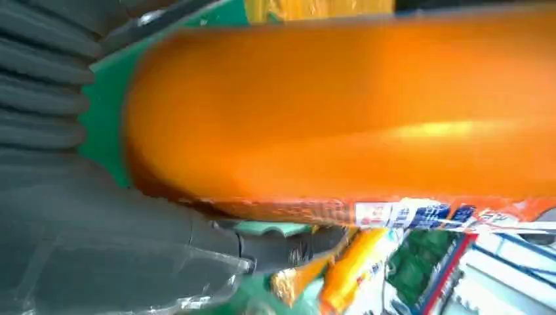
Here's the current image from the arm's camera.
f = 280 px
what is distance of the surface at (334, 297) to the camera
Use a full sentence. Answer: The distance between the lens and the surface at (334, 297) is 50.6 centimetres.
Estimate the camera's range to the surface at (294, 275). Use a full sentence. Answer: In this image, the depth of the surface at (294, 275) is roughly 46.3 centimetres.
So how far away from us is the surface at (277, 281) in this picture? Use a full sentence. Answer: In camera coordinates, the surface at (277, 281) has a depth of 43.4 centimetres.
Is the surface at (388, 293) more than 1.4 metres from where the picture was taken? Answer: No
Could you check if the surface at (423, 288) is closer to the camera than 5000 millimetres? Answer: Yes
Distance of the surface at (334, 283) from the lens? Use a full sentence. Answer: The estimated depth of the surface at (334, 283) from the camera is 50.8 centimetres.
